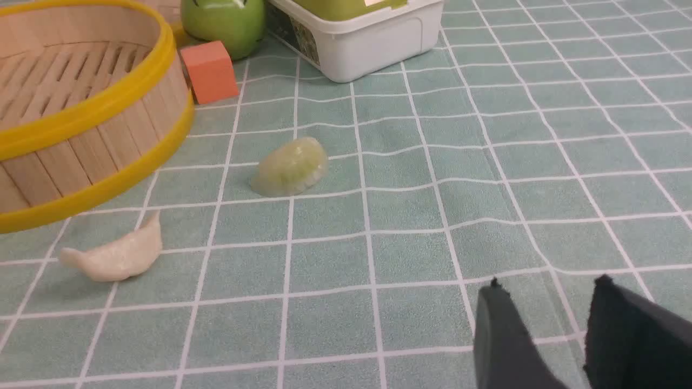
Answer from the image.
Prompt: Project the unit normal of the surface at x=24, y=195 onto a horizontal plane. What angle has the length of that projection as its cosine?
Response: 1 degree

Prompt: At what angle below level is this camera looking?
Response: 42 degrees

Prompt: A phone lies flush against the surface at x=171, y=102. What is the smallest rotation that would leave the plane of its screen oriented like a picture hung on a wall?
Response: 1 degree

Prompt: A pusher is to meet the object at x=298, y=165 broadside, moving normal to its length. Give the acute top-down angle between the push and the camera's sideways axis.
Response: 69 degrees

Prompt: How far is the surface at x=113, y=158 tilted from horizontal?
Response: 88 degrees

